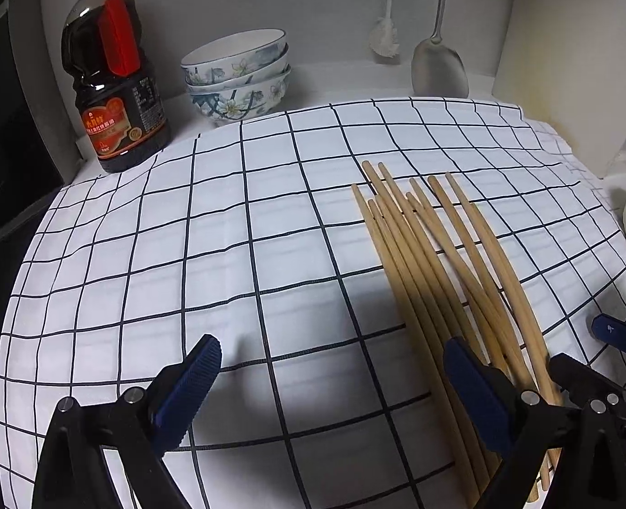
* **the surface at 327,368 range from camera:** 12.7 cm
* **distance from camera to the surface at 286,287:** 15.6 cm
* **range to the surface at 346,272:** 16.1 cm
* **distance from camera to the surface at 138,218:** 19.8 cm
* **deeper of the surface at 565,336 and the surface at 292,129:** The surface at 292,129
* **the surface at 565,336 to the surface at 138,218 straight line:** 32.9 cm
